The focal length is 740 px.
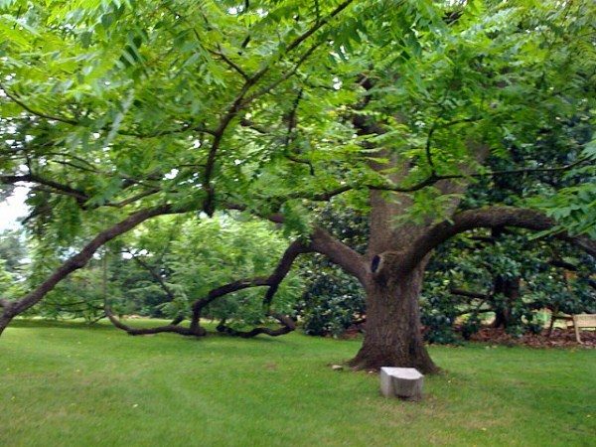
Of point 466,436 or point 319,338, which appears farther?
point 319,338

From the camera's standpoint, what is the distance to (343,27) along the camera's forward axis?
5.29 metres

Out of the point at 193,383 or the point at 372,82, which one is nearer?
the point at 372,82

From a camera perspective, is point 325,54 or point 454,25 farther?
point 454,25

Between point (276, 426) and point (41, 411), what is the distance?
10.1 ft

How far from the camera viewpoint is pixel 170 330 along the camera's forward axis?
1816 cm

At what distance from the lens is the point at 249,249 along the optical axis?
61.2ft

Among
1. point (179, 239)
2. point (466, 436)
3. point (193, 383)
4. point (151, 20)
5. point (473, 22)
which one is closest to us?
point (151, 20)

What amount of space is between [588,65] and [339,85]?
2.66 meters

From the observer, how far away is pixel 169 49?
5.85 metres

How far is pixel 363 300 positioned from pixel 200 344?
5.03m

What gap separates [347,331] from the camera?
70.0ft

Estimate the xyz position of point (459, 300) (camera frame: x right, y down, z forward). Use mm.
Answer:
(4309, 2055, 19703)

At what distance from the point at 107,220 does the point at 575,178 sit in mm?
8275

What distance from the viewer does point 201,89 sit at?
247 inches

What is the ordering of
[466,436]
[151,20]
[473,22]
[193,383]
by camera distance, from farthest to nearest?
1. [193,383]
2. [466,436]
3. [473,22]
4. [151,20]

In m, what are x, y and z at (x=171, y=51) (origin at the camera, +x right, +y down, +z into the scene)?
(-0.98, -1.33, 5.69)

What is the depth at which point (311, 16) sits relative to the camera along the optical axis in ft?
19.4

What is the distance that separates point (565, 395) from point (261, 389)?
4.88m

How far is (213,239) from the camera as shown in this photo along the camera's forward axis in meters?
19.0

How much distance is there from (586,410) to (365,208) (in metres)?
4.50

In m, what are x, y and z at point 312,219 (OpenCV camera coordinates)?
(0.28, -0.09, 14.36)

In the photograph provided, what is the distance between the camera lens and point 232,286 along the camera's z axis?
16.1 meters
